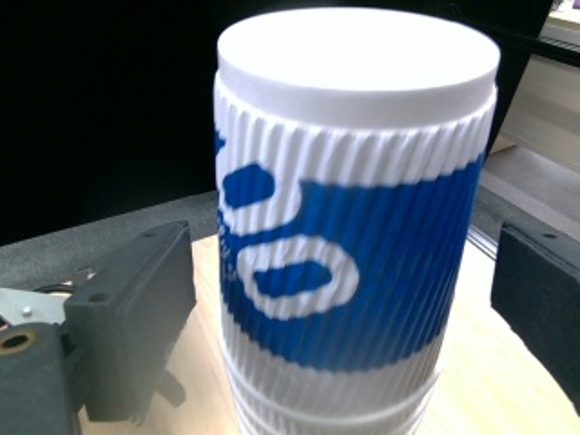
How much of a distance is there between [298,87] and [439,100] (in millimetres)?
25

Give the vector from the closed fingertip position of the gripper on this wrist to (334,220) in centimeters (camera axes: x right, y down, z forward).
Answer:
(-0.5, -0.6, -3.3)

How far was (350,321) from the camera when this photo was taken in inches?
3.53

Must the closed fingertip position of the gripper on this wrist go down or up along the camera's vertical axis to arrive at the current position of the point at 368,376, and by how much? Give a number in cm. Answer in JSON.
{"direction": "down", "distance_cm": 3.3}

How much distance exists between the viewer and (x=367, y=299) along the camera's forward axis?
0.087m

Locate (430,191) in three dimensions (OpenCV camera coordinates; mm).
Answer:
(28, -5, 78)

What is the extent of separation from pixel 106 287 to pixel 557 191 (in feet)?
6.981

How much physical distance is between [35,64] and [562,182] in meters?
2.128

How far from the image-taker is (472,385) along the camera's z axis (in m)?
0.408

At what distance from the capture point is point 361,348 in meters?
0.093

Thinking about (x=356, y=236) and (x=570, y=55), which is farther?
(x=570, y=55)

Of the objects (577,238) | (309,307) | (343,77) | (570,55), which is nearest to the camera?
(343,77)

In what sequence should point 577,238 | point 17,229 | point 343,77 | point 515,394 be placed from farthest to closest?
point 577,238
point 17,229
point 515,394
point 343,77

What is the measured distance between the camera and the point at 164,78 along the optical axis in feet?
3.825

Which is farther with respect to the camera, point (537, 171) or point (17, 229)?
point (537, 171)

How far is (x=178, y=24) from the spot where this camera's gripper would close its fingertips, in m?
1.166

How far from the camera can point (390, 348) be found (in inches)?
3.73

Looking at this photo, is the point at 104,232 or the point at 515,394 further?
the point at 104,232

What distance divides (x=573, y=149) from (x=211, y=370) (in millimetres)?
1584

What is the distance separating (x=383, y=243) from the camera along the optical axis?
0.265ft

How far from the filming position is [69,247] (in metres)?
1.624

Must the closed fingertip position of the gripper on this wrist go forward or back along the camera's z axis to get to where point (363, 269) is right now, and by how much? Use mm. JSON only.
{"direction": "back", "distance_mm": 29}

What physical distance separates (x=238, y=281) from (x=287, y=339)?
0.020 m

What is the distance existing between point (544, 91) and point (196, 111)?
1306 millimetres

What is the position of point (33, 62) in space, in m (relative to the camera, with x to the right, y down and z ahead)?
(-0.655, -0.398, 1.032)

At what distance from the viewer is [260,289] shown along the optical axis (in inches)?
3.70

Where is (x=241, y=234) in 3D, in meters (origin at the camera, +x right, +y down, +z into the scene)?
(-0.010, 0.004, 0.087)
